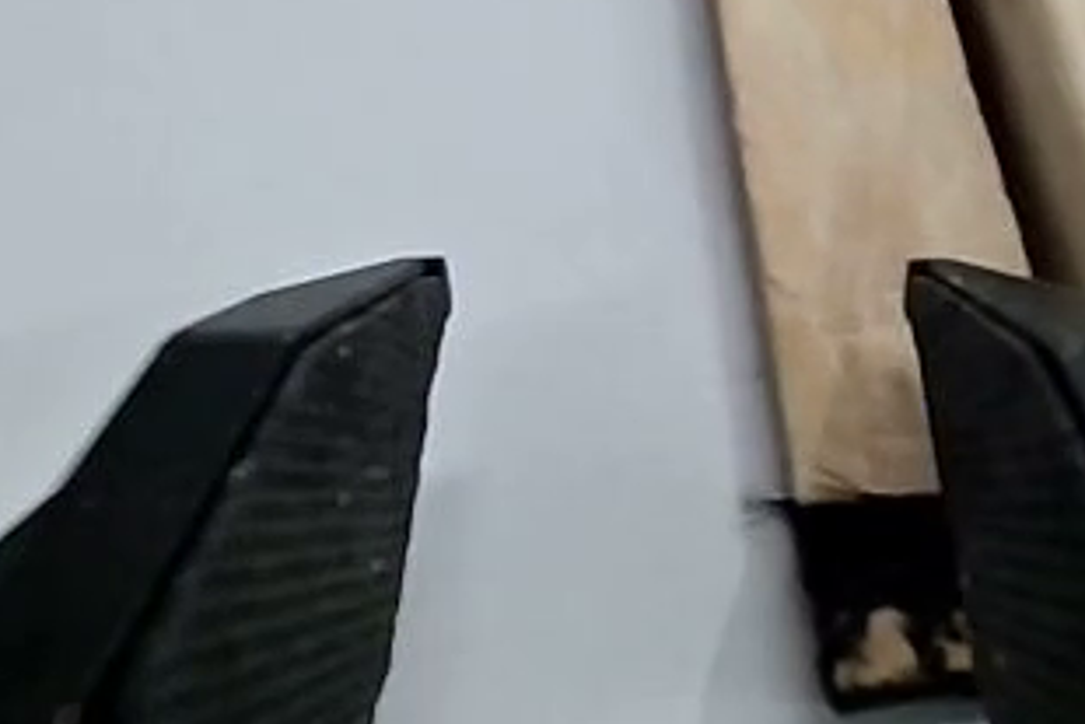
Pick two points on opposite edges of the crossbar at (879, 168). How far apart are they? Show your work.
True span ≈ 2.9 cm
Opposite edges: (740, 189), (996, 152)
Span in pixels = sqrt((996 - 740)^2 + (189 - 152)^2) = 259 px
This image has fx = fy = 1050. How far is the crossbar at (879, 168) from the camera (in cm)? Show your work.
Distance from the camera = focal length * true span / span in pixels = 1050 * 2.9 / 259 = 11.8 cm
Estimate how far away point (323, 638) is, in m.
0.073
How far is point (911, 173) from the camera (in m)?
0.117
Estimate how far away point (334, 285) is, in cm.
8.7
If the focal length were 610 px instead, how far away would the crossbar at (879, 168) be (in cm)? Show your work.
Distance from the camera = focal length * true span / span in pixels = 610 * 2.9 / 259 = 6.8 cm
